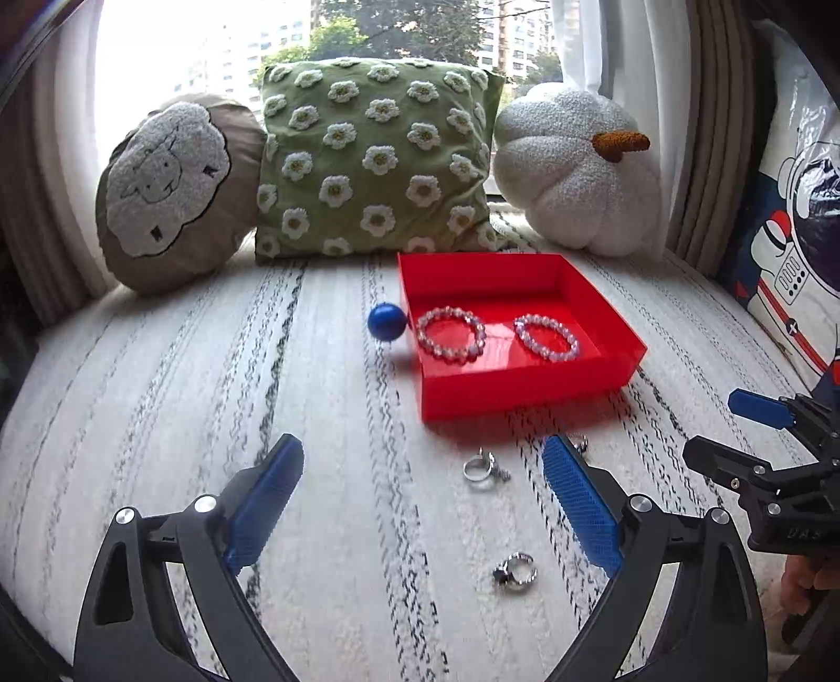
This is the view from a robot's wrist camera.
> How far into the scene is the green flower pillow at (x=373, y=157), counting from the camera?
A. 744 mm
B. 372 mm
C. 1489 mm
B
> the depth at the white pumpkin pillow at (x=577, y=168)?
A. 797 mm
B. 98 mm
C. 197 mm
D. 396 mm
D
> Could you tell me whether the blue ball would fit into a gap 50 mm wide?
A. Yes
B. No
A
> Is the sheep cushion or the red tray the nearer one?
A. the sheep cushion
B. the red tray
B
